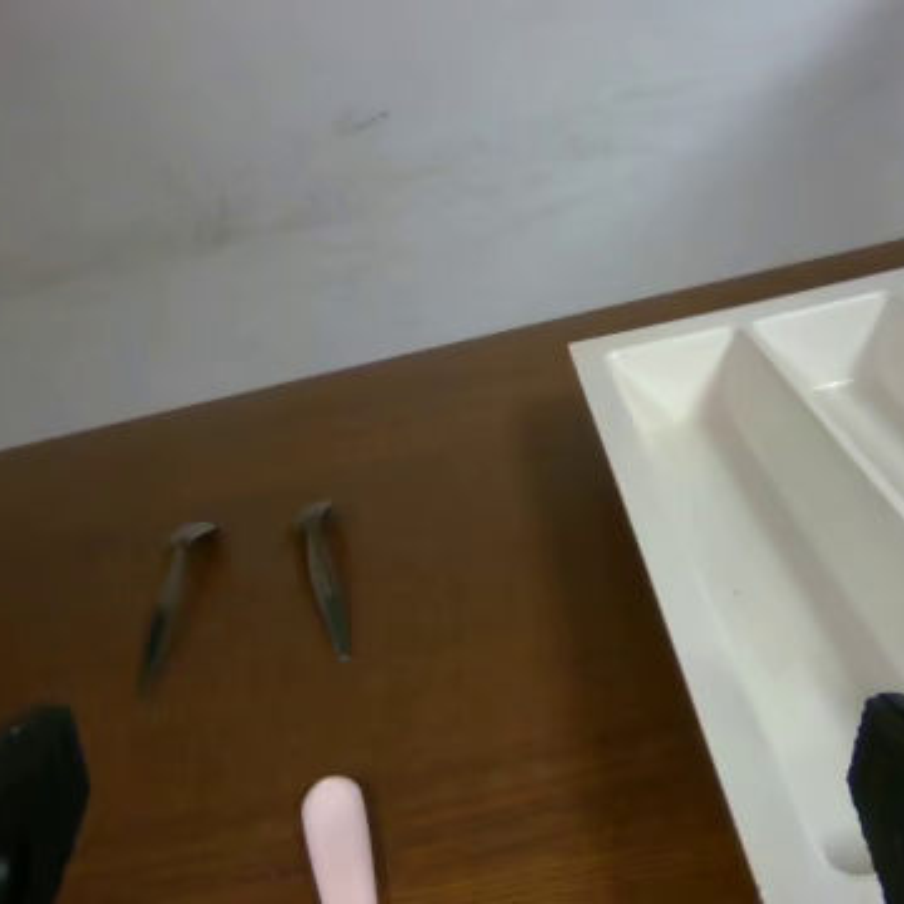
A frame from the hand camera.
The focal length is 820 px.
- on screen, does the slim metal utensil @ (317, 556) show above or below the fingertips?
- Above.
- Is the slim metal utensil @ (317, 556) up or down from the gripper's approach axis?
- Down.
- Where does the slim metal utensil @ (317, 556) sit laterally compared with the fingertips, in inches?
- Left 3.2 inches.
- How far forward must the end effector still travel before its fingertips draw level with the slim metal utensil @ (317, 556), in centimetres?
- About 28.8 centimetres.
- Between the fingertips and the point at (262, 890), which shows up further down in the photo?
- The point at (262, 890).
